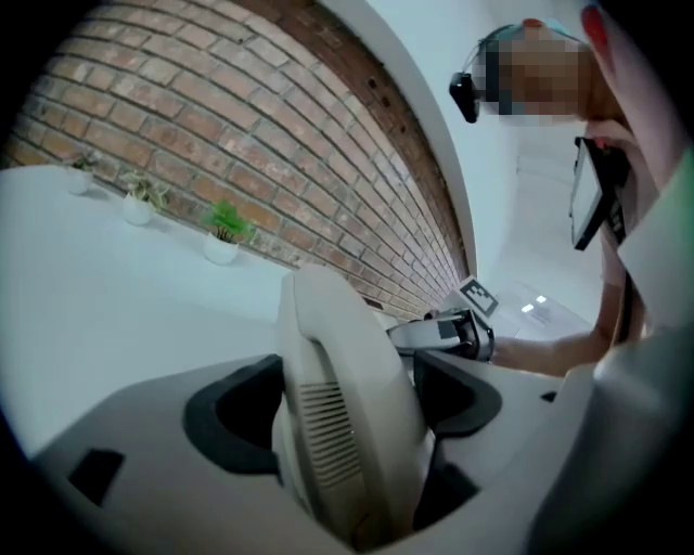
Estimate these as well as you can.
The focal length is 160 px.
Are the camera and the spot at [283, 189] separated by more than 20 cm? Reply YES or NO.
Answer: YES
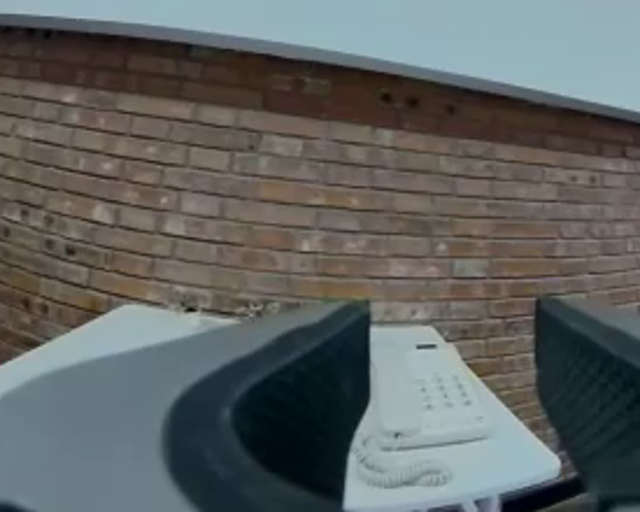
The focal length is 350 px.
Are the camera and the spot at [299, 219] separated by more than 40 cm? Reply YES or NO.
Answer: YES
